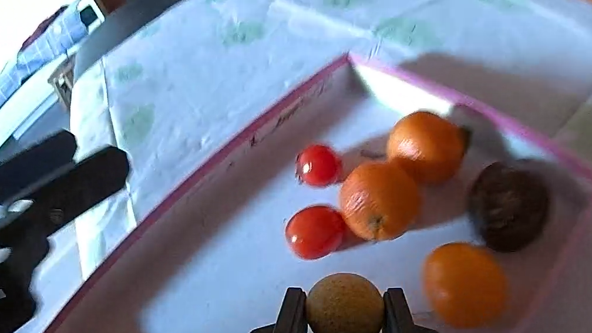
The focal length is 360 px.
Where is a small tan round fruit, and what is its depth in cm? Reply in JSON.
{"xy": [346, 319], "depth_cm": 10.2}
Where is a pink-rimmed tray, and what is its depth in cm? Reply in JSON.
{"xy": [175, 198], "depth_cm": 20.2}
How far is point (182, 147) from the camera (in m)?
0.27
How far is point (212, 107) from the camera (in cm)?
28.9
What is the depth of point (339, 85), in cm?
24.9
